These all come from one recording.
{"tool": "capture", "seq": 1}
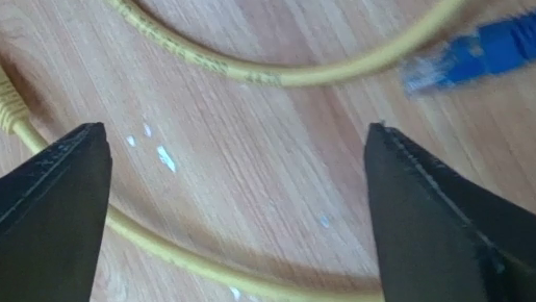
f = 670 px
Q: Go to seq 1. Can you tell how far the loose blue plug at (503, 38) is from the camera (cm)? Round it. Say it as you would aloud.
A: Seventeen centimetres
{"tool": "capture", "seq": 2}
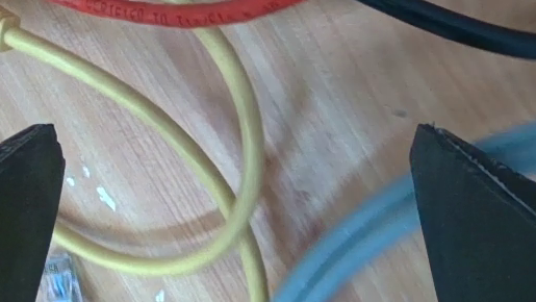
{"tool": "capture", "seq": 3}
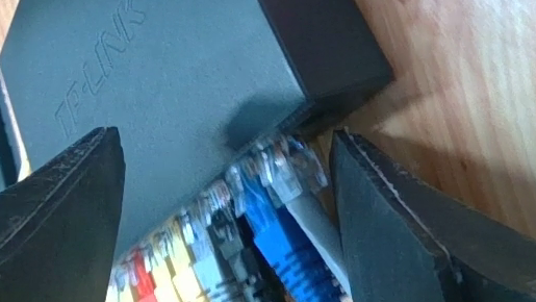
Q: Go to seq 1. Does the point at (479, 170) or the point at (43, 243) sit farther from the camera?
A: The point at (479, 170)
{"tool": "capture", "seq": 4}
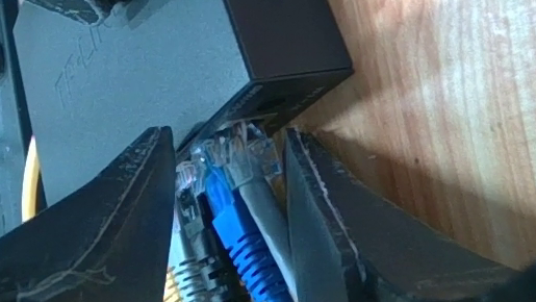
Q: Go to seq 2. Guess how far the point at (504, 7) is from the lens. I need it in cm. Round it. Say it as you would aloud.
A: Seventeen centimetres
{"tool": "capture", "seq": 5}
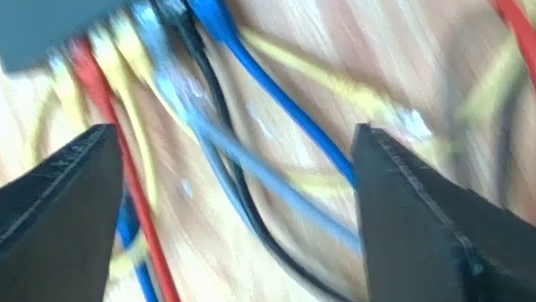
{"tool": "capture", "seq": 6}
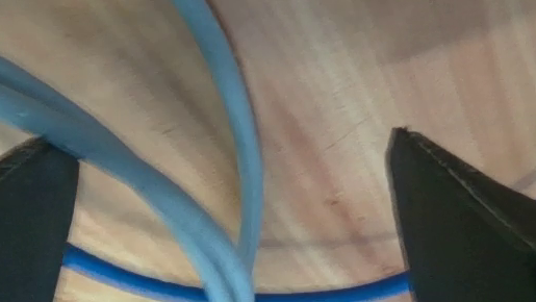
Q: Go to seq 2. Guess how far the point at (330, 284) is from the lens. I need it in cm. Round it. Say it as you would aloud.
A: Twenty-one centimetres
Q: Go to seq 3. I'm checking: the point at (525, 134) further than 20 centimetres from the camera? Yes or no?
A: No
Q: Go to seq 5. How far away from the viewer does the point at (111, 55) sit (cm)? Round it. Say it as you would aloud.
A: Thirty-three centimetres
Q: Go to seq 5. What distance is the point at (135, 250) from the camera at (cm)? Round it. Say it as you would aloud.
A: Thirty-six centimetres
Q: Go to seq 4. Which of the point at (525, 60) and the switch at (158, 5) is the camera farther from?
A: The switch at (158, 5)
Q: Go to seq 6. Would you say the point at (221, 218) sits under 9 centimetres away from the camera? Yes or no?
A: No
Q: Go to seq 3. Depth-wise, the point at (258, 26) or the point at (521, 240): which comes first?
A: The point at (521, 240)
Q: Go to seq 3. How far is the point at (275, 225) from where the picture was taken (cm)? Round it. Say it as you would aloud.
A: Fifteen centimetres
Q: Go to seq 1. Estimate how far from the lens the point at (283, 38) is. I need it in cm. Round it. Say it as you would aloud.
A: Nineteen centimetres
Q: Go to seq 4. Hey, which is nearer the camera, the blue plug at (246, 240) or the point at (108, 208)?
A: The point at (108, 208)
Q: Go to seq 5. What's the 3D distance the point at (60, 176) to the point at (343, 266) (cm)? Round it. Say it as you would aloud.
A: Twenty-two centimetres
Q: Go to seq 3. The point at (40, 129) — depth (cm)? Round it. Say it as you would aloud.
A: Twenty-four centimetres
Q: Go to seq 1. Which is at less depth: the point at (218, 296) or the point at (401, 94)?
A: The point at (401, 94)
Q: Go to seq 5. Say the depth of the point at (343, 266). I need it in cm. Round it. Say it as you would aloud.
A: Thirty-one centimetres
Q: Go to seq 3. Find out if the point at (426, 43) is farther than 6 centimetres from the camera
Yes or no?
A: Yes
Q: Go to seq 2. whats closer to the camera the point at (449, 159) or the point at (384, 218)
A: The point at (449, 159)
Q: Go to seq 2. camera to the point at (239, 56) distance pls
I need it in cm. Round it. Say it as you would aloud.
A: Nineteen centimetres
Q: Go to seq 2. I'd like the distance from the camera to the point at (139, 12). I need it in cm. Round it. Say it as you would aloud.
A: Seventeen centimetres
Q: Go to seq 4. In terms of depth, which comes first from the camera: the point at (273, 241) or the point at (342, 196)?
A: The point at (342, 196)
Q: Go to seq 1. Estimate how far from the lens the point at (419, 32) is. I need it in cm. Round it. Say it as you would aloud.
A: Eighteen centimetres
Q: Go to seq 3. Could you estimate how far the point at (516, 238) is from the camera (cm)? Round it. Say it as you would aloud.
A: Nine centimetres
